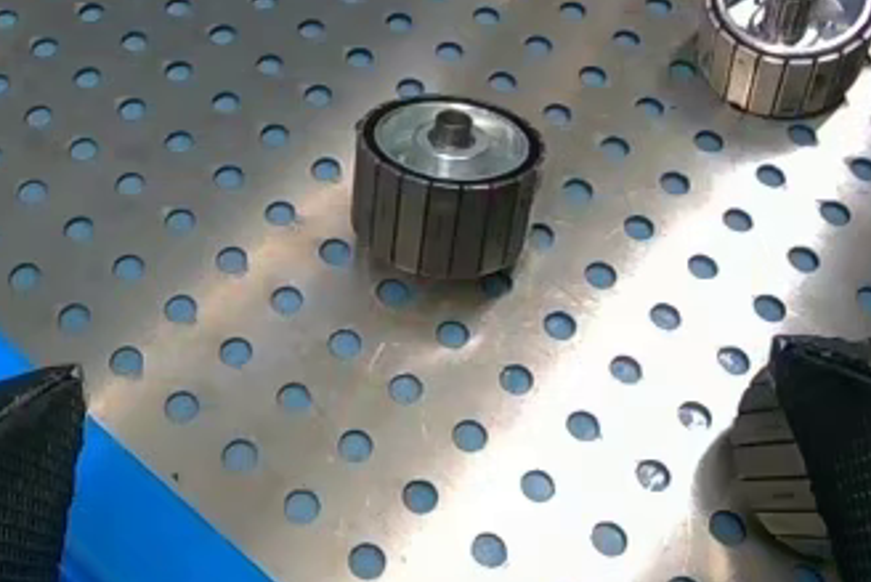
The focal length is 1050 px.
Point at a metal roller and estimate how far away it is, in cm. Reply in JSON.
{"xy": [447, 168], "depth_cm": 21.2}
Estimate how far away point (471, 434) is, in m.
0.208
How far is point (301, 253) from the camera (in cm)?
23.2
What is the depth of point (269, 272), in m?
0.230
